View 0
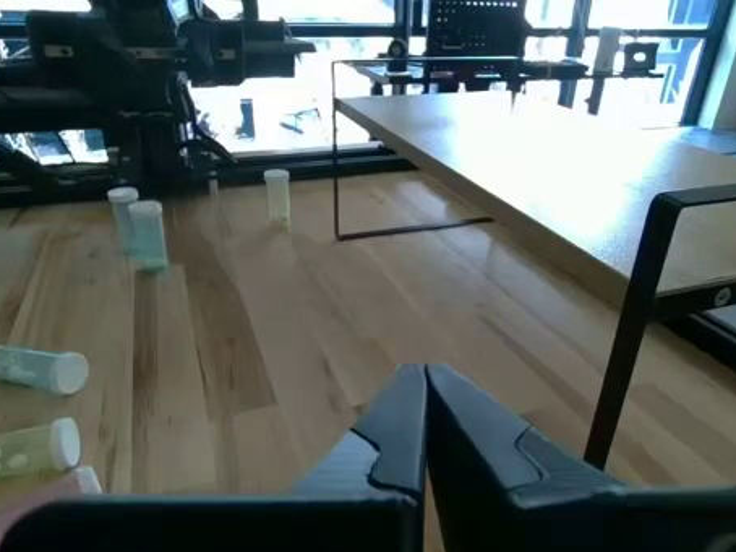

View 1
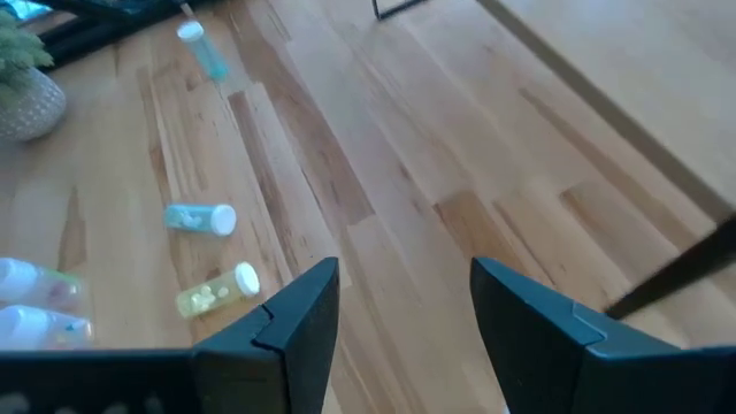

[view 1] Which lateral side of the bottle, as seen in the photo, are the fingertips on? Right
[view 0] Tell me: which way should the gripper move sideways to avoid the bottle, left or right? Right
